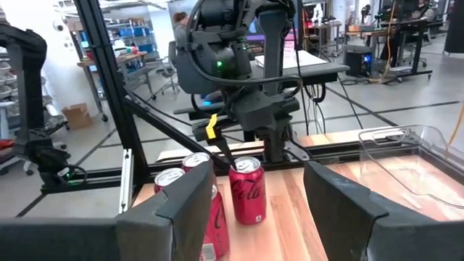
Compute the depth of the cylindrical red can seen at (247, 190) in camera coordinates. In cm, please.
It's roughly 41.7cm from the lens.

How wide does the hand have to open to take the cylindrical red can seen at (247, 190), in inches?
About 2.4in.

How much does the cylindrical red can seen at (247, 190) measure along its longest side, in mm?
About 130mm, I think.

